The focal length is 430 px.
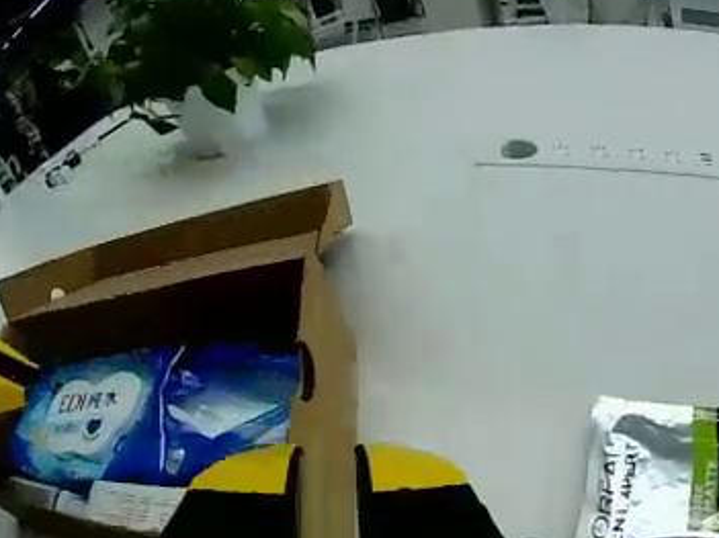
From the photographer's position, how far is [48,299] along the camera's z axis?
34.0cm

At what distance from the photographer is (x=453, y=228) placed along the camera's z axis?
36.2 centimetres

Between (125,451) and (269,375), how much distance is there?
0.362ft

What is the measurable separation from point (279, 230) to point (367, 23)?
4570 millimetres

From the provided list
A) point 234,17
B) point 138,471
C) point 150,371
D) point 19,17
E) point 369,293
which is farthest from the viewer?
point 19,17

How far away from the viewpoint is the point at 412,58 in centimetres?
76.0

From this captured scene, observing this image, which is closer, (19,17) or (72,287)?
(72,287)

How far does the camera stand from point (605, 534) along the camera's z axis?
6.22 inches

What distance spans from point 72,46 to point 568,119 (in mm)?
6449

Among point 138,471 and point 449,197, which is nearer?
point 138,471

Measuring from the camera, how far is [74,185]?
859 millimetres

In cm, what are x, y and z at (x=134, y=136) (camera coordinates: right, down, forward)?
(-59.0, -35.2, 98.9)

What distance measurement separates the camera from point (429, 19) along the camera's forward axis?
2708 mm

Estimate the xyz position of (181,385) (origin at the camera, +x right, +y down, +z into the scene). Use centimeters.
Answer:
(-11.0, 7.4, 24.6)

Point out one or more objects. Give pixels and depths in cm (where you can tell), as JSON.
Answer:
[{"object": "sachet", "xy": [703, 510]}, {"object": "blue pack", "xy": [109, 408], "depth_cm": 25.6}, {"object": "box wall", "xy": [320, 428], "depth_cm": 18.5}]

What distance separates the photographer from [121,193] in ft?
2.229

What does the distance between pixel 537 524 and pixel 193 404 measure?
201 mm

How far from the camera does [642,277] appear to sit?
0.263 metres
